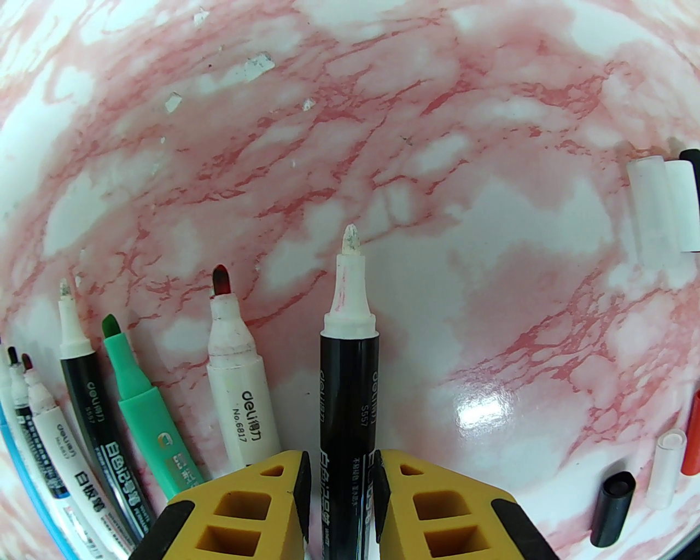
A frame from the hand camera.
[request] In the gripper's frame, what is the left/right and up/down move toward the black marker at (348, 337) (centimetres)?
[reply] 0.7 to the right, then 3.5 up
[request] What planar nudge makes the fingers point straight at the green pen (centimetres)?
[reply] 5.4 to the left, then 0.6 up
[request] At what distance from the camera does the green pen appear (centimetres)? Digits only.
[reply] 9.5
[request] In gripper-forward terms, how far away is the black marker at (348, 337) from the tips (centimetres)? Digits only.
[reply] 0.5
